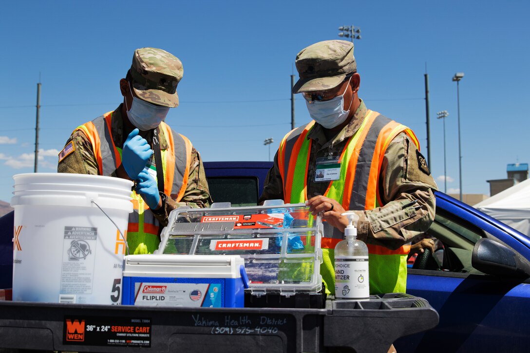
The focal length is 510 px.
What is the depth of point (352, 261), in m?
2.039
